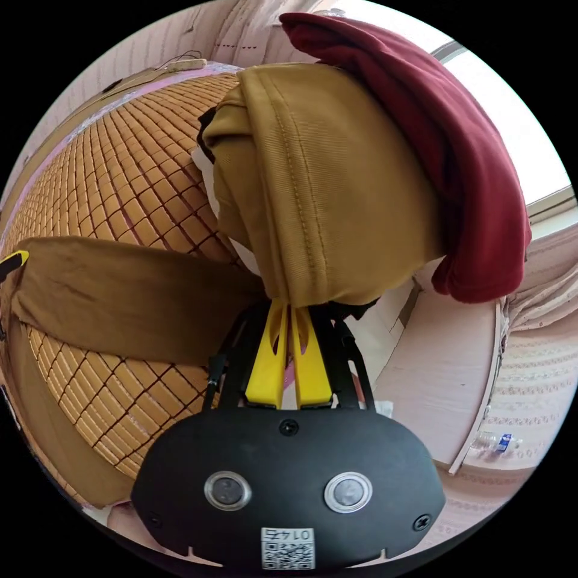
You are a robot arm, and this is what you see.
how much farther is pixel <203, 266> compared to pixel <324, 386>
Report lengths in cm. 9.4 centimetres
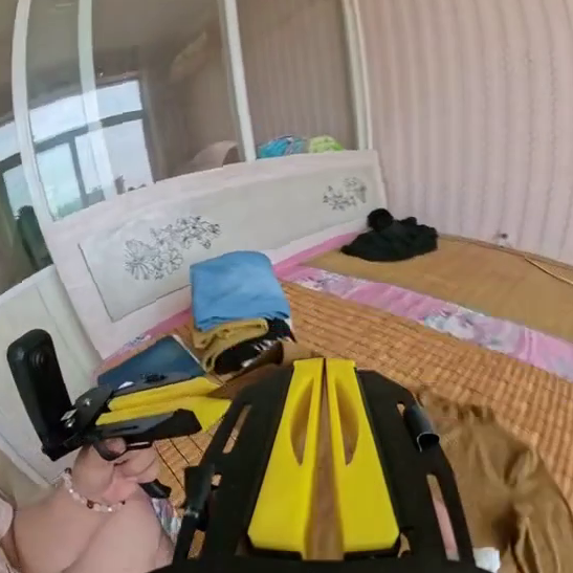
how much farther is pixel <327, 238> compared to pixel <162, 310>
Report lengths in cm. 46.4 centimetres
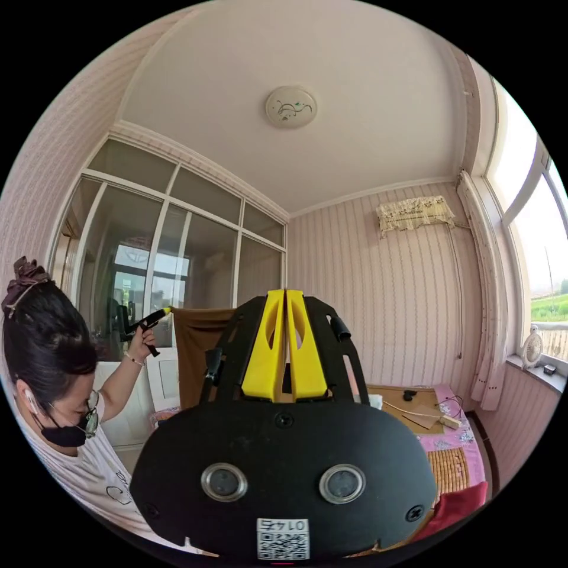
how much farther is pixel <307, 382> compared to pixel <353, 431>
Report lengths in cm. 2.2 centimetres
